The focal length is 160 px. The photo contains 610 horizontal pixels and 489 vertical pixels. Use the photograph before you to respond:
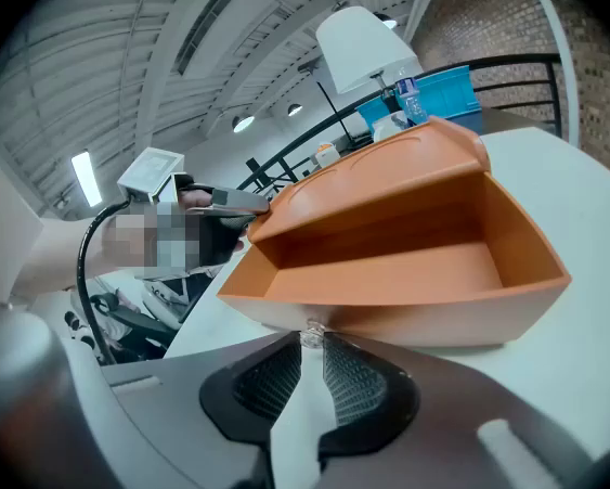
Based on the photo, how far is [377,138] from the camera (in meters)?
0.301

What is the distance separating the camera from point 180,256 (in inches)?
5.87

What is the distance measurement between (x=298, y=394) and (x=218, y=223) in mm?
209

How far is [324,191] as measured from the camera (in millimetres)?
170

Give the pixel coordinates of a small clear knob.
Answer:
(312, 334)

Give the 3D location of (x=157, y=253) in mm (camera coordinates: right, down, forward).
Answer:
(-151, 7, 136)

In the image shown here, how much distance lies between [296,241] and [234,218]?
0.314ft

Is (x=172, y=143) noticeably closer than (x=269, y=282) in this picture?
No

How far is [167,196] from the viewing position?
141 millimetres

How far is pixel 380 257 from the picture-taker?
14.7 centimetres

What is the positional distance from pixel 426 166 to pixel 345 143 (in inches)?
32.37

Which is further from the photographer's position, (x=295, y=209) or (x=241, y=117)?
(x=241, y=117)

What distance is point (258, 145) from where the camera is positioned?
4289 mm

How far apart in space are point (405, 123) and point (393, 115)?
3.1 centimetres

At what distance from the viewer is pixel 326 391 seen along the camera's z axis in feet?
0.301

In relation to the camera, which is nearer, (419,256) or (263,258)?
(419,256)

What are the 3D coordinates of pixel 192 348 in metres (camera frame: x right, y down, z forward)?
(-0.210, 0.188, 0.234)

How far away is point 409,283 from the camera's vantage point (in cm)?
11.3
